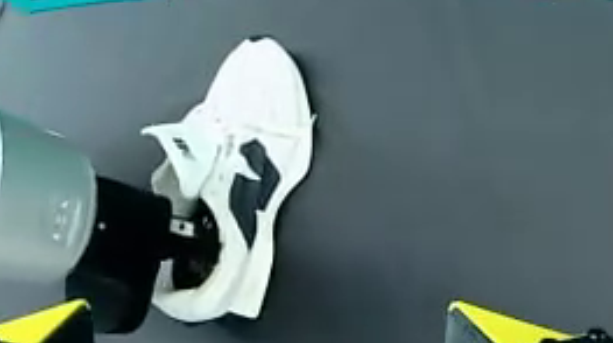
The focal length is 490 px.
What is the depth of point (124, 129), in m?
0.617
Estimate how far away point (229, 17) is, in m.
0.591
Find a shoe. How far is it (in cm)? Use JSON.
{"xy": [238, 155], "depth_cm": 44.0}
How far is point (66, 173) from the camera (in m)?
0.255
